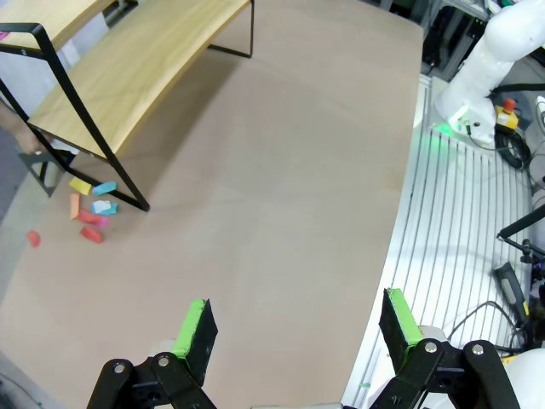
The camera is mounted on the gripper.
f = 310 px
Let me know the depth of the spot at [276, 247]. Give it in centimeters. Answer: 48.0 centimeters
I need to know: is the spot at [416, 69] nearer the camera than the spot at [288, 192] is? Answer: no
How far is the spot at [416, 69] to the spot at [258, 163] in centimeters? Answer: 50.0 centimeters
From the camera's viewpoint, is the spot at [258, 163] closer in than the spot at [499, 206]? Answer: yes
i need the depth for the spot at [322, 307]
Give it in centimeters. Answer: 45.0 centimeters
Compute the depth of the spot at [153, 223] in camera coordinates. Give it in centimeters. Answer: 47.8 centimeters
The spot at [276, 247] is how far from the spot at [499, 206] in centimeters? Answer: 67.4 centimeters
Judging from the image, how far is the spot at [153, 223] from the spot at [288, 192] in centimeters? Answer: 22.9 centimeters
